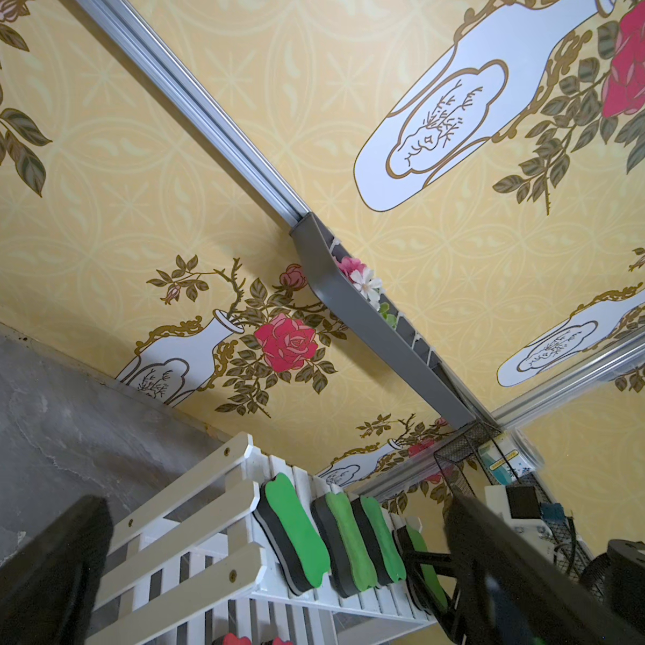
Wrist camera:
L/R offset to the green eraser @ (x=368, y=516): Right: 9.3 centimeters.
end effector to the green eraser @ (x=368, y=516) axial: 16.5 centimeters.
